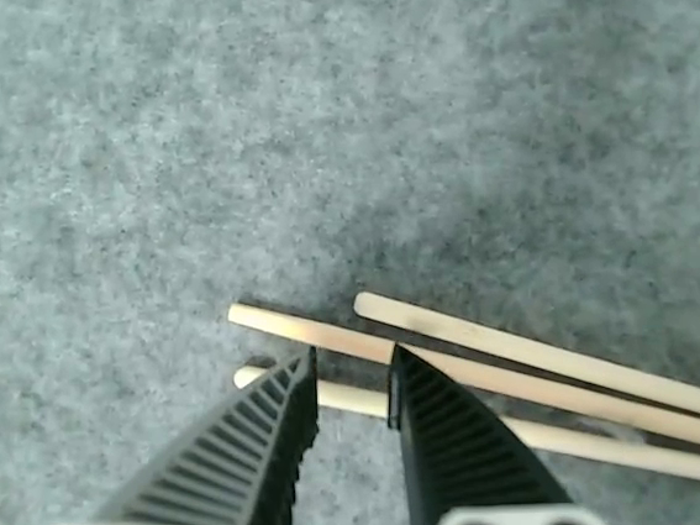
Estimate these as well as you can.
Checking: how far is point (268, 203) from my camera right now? About 13.6 cm.
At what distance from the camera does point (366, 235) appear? About 13.6 cm.
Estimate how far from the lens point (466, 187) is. About 13.4 cm.
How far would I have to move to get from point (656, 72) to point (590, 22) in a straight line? About 1.9 cm.
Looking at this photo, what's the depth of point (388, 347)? About 13.6 cm.
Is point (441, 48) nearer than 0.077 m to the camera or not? No.
